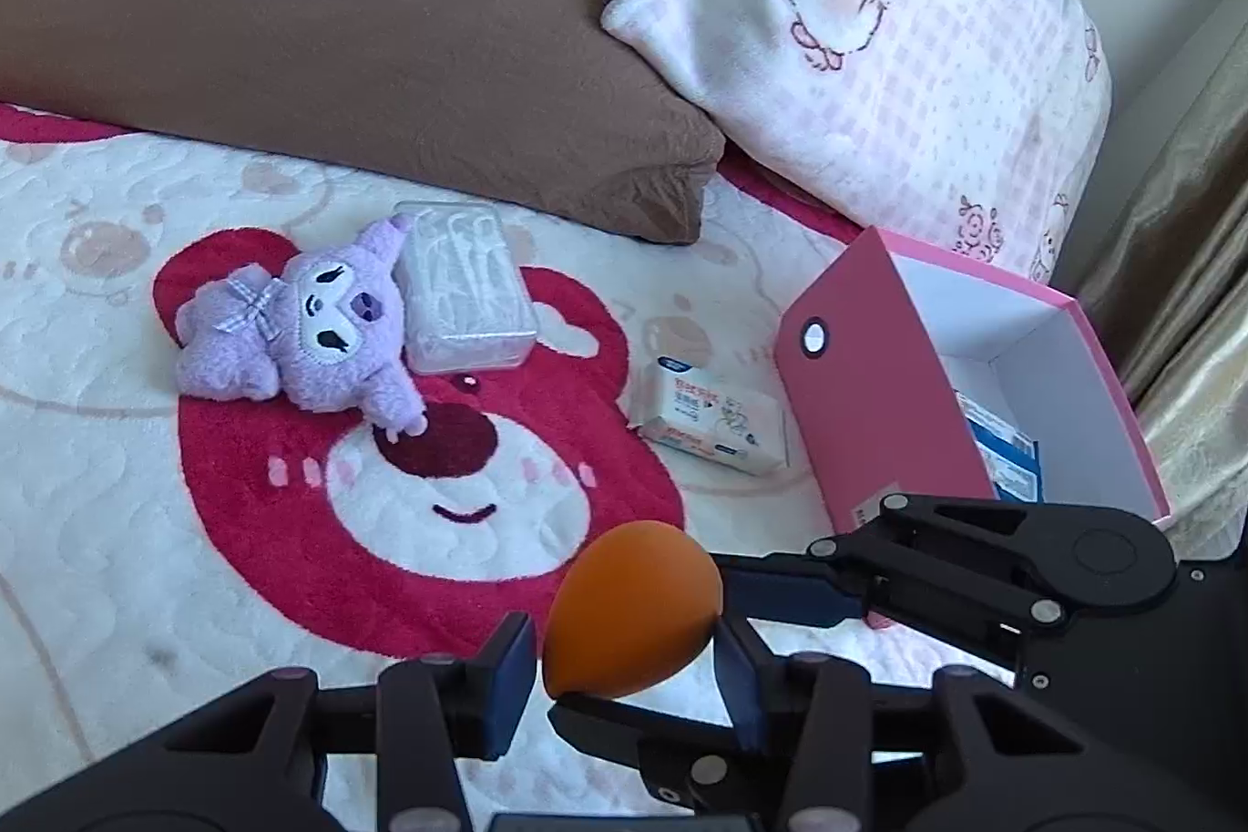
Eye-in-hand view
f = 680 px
Prompt: If two balls were rolled at equal speed straight from the camera, one to the orange egg-shaped sponge and one to the purple plush, which object would be hit first, the purple plush or the orange egg-shaped sponge? Format: JSON
Response: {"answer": "the orange egg-shaped sponge"}

Prompt: Would a small pan to the left move the purple plush closer to the edge of the picture? Format: JSON
Response: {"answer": "no"}

Prompt: Which way would a fan aimed from the purple plush at the orange egg-shaped sponge push the air, right or left as seen by the camera? Format: JSON
Response: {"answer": "right"}

